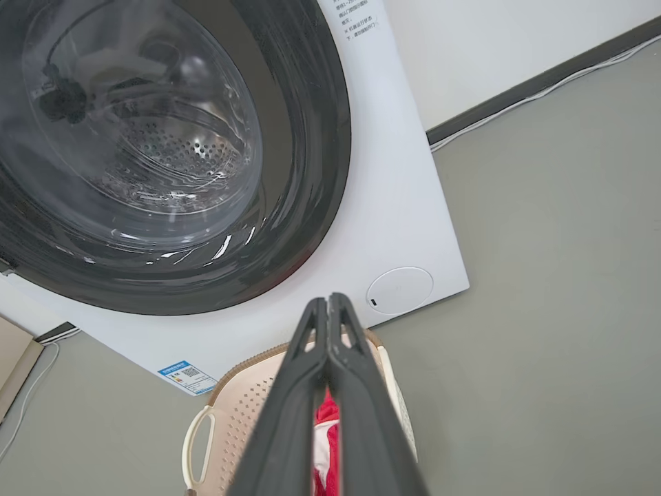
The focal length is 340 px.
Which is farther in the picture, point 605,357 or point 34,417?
point 34,417

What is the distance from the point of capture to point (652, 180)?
21.08 inches

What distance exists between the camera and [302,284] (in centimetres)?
49.3

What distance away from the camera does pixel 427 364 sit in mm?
514

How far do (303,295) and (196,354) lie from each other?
0.236 metres

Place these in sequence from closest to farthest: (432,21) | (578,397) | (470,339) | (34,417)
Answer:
(578,397), (470,339), (432,21), (34,417)

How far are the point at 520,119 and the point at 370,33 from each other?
2.120 feet

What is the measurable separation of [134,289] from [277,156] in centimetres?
28.3

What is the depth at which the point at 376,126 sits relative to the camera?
0.364 m

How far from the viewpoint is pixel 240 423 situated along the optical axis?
0.511 meters

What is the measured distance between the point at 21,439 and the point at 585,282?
1.460 m

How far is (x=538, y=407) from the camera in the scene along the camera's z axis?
0.408 m

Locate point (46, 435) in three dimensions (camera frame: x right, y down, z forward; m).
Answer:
(-0.782, 0.516, 0.877)

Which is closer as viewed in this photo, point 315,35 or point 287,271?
point 315,35

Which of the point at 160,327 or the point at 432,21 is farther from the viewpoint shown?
the point at 432,21

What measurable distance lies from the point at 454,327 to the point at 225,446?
1.259 ft

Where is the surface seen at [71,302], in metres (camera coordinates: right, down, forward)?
(-0.386, 0.081, 0.486)

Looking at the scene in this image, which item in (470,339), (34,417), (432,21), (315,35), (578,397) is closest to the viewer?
(315,35)

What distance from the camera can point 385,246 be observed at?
46.7 centimetres

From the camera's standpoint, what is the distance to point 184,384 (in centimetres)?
63.7

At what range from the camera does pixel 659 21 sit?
71.7cm

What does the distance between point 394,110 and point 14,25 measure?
0.371m

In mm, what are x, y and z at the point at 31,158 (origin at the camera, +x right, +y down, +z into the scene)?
(-351, -106, 375)
